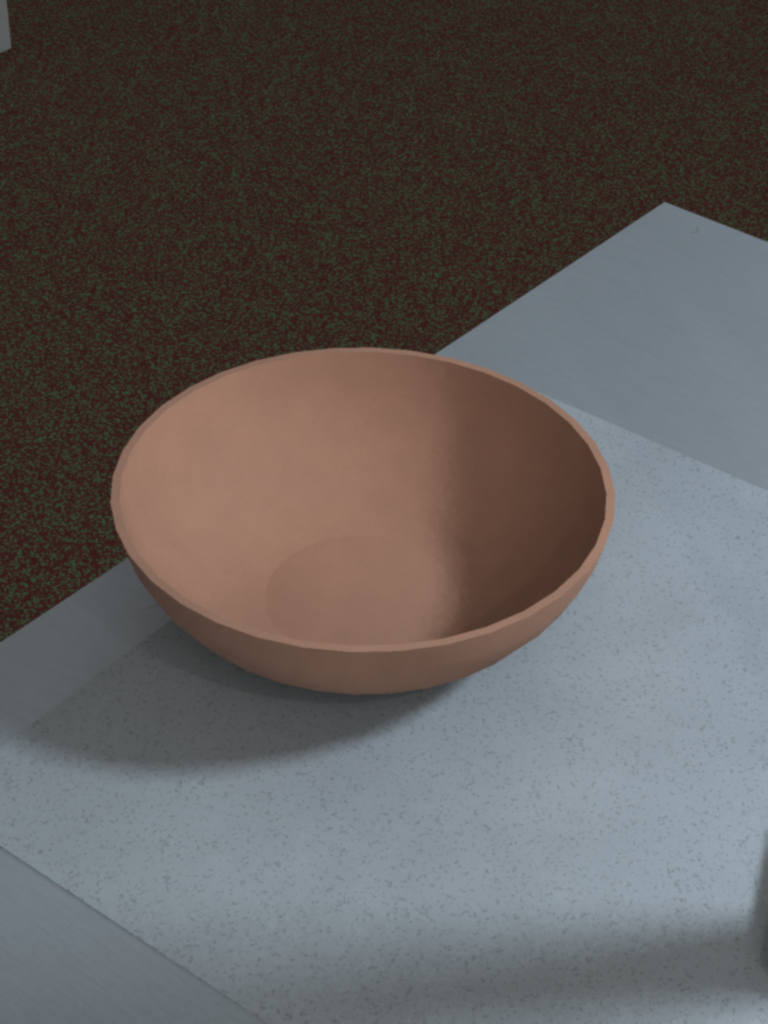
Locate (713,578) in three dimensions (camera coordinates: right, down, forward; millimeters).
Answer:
(121, 24, 739)

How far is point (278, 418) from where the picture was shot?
0.76 m

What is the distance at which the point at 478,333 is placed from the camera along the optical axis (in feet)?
2.85

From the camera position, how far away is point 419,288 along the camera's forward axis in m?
2.09

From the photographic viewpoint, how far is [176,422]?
0.73m

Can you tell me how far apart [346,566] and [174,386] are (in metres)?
1.23

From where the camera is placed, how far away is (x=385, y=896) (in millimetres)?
614

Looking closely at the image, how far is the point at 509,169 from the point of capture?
90.71 inches

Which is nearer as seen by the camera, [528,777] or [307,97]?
[528,777]

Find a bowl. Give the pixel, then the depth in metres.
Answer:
(362, 516), 0.755 metres

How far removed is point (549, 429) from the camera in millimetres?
731

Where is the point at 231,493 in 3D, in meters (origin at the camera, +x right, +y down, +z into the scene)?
(-0.057, -0.007, 0.744)

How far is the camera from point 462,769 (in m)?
0.66

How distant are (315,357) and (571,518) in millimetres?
118

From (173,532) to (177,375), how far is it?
1.25 metres

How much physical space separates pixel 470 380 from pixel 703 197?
5.167 ft

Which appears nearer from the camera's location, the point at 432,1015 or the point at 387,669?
the point at 432,1015

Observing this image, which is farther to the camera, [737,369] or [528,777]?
[737,369]
